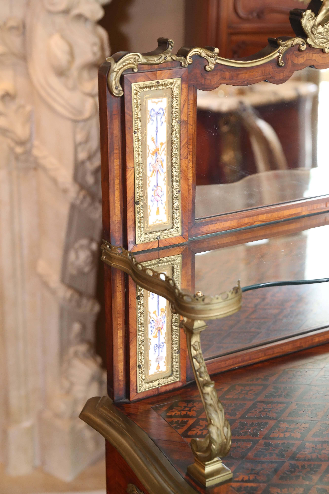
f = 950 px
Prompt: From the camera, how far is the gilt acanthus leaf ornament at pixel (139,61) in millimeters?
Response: ~1058 mm

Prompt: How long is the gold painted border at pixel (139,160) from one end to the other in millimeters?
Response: ~186 mm

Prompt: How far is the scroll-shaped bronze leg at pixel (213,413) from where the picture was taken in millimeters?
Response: ~1019 mm

